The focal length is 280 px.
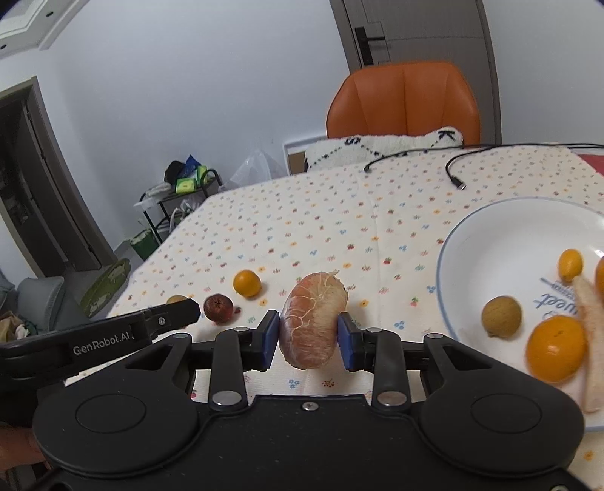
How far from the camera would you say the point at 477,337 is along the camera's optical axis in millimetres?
146

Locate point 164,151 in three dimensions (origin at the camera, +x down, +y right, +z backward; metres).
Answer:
(-0.725, -1.076, -1.781)

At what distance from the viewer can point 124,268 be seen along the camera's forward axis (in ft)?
6.90

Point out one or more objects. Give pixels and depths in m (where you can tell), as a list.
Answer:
- brown fruit (501, 316): 0.136 m
- dark red fruit (218, 308): 0.227 m
- kumquat (570, 264)
- white plate (490, 234): 0.196 m
- peeled pinkish citrus segment (313, 321): 0.127 m

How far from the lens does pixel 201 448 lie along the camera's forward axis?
4.0 cm

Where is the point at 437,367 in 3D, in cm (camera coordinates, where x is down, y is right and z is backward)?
(3.4, 3.7, -7.1)

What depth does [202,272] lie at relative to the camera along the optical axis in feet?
1.03

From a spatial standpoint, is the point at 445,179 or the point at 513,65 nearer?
the point at 445,179

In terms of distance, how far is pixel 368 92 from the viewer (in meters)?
0.78

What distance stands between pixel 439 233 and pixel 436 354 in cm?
20.5

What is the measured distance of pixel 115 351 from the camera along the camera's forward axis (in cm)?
11.4

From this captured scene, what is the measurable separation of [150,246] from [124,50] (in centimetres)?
153.5

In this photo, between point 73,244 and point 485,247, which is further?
point 73,244

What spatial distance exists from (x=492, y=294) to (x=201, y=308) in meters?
0.26

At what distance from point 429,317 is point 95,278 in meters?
2.94

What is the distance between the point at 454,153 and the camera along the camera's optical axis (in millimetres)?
410

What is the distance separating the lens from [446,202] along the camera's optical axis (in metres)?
0.30

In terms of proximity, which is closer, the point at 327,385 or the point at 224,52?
the point at 327,385
